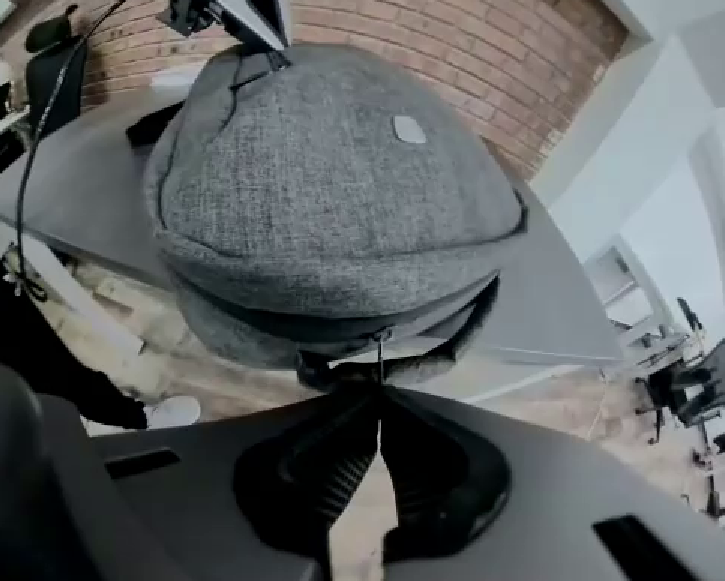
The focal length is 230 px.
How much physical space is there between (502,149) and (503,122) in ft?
0.35

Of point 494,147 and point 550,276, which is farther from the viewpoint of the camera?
point 494,147

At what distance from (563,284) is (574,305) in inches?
1.40

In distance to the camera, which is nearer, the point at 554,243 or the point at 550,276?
the point at 550,276

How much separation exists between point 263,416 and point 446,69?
900 mm

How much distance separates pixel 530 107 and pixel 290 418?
1008 millimetres

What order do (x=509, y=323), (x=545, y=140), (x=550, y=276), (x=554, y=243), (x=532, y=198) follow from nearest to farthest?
(x=509, y=323)
(x=550, y=276)
(x=554, y=243)
(x=532, y=198)
(x=545, y=140)

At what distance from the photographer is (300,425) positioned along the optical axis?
0.240 ft

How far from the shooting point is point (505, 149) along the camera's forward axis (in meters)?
0.67

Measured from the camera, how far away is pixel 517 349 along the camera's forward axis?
171 millimetres

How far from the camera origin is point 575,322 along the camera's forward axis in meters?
0.22

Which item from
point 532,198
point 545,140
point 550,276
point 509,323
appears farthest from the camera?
point 545,140

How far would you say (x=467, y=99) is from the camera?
1.851 feet

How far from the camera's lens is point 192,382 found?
74.2cm

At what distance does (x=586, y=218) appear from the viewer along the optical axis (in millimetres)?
620

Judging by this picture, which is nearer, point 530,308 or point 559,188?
point 530,308

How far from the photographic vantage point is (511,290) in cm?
21.5

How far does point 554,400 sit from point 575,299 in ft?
4.11

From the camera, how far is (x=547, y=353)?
0.18 m

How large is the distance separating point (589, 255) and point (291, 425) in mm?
1278

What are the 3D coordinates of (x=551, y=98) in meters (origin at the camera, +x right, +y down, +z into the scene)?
(0.641, -0.658, 0.471)

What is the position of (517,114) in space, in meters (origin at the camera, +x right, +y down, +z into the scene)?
(0.532, -0.612, 0.558)

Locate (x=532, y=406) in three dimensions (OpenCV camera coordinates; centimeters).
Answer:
(87.4, 62.4, 94.4)
